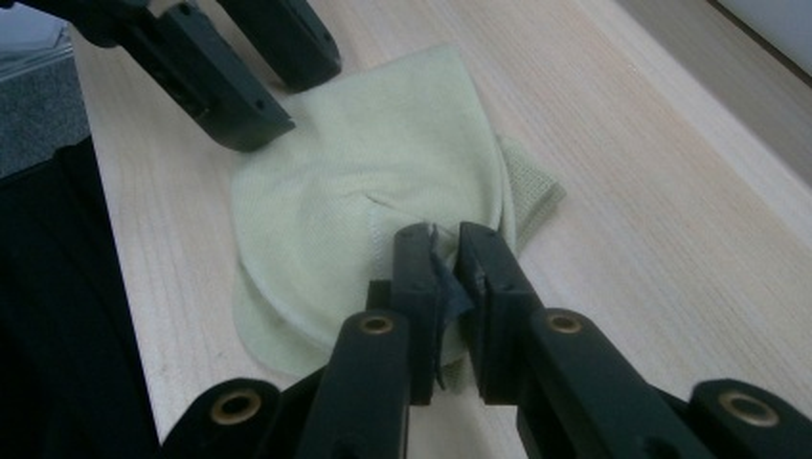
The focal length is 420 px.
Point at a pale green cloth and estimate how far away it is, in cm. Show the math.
Position in the image: (389, 159)
Endpoints: (240, 271), (486, 122)
Apparent span = √((486 - 240)² + (271 - 122)²) = 288 px
True span ≈ 8.5 cm
Depth = focal length × true span / apparent span = 420 × 8.5 / 288 = 12.4 cm
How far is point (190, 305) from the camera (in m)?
0.12
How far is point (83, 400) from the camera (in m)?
0.20
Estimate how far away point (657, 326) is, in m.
0.12
